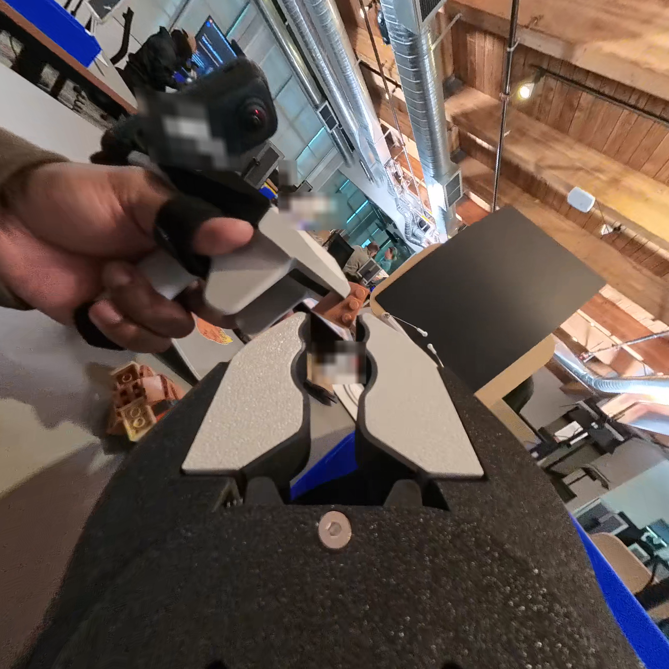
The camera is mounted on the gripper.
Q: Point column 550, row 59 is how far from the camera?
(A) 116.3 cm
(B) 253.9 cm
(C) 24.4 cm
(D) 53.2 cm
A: (B) 253.9 cm
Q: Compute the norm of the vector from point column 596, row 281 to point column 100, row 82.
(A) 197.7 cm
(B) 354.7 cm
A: (A) 197.7 cm
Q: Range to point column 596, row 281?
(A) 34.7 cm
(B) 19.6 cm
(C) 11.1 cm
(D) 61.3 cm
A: (D) 61.3 cm
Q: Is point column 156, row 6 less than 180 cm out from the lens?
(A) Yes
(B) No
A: (B) No
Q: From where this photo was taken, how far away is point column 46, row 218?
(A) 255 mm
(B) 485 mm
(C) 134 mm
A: (C) 134 mm
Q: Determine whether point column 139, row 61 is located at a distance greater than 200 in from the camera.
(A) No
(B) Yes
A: (A) No
